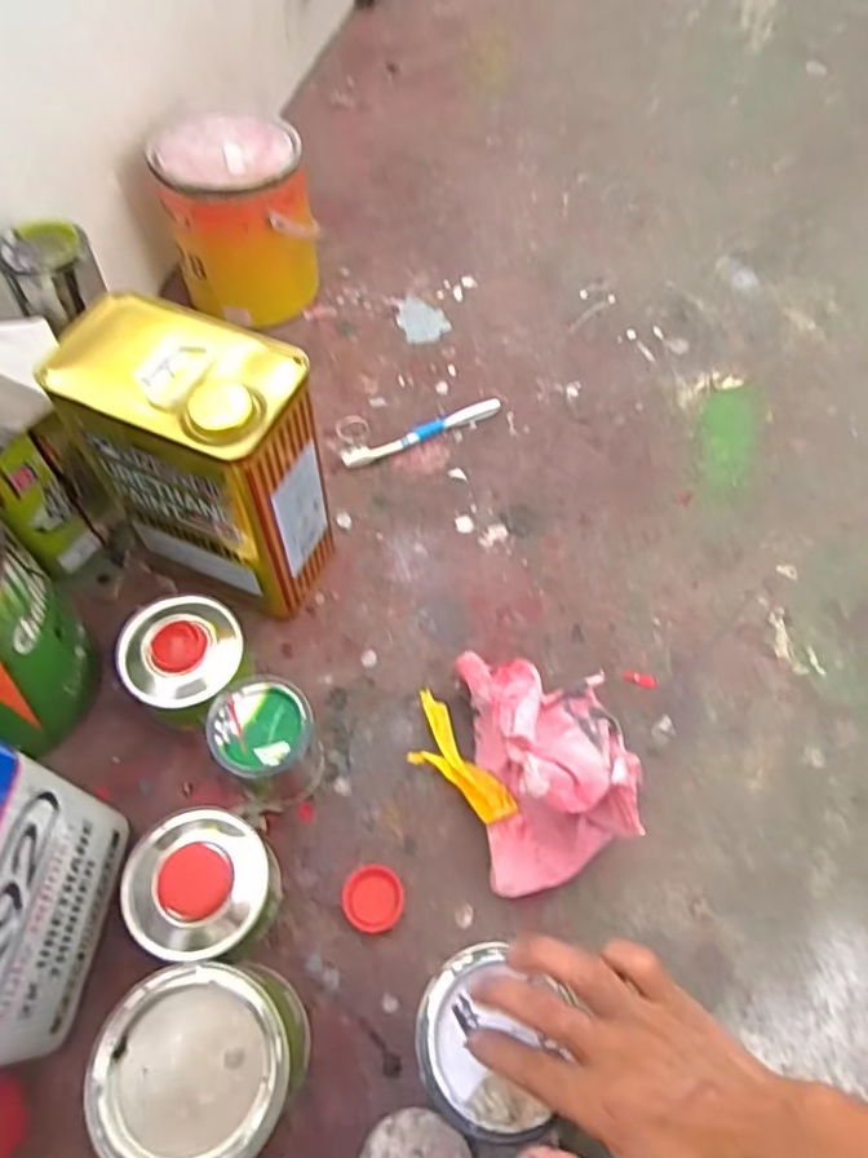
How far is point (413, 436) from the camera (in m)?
0.795
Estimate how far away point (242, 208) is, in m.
0.758
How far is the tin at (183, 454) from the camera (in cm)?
62.0
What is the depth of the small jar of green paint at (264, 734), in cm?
57.9
